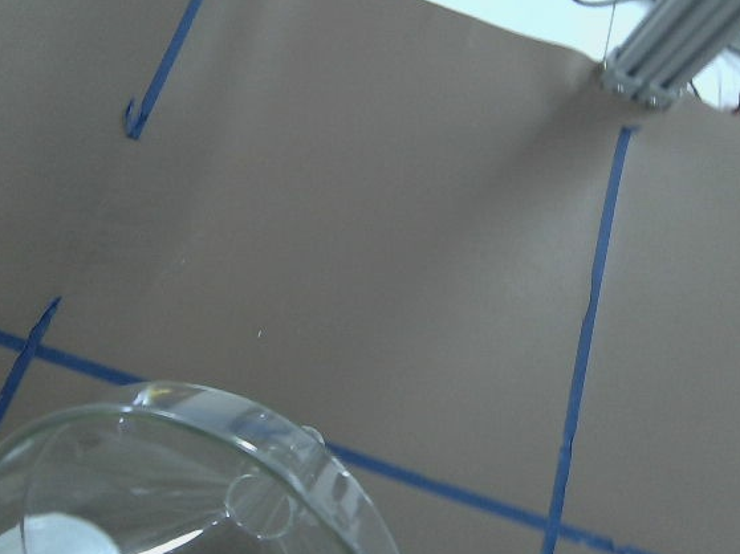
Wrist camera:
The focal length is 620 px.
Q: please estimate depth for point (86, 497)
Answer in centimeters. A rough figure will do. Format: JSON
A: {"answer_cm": 23}
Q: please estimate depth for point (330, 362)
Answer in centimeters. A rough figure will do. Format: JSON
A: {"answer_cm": 46}
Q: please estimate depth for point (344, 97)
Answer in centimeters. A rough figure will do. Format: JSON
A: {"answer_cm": 53}
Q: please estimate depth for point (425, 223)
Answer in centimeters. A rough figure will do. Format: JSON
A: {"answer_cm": 51}
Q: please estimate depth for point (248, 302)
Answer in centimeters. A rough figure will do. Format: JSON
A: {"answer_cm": 47}
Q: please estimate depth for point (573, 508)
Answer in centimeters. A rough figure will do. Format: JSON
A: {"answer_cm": 46}
